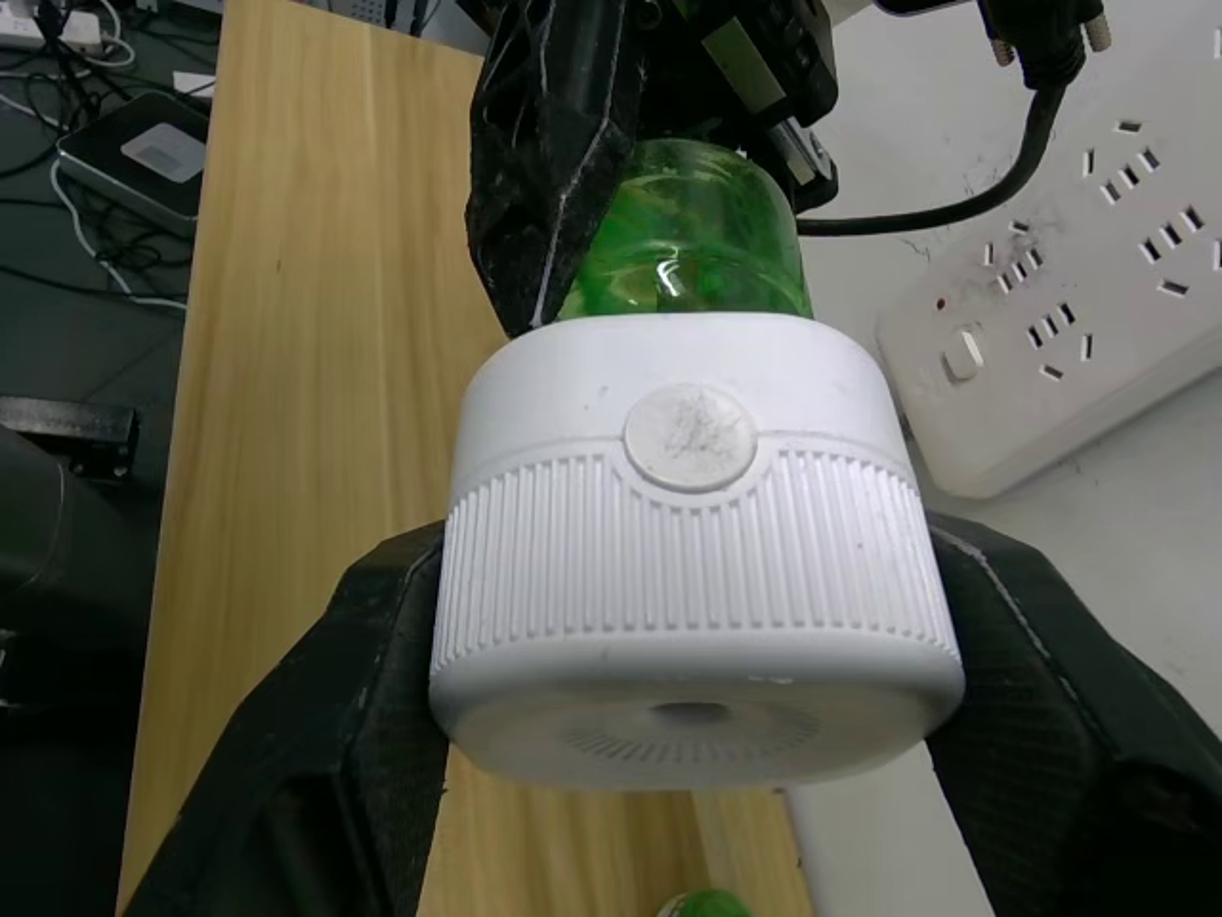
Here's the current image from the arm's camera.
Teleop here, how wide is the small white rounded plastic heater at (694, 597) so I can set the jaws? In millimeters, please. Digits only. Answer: 47
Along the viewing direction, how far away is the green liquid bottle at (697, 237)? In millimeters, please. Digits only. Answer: 100
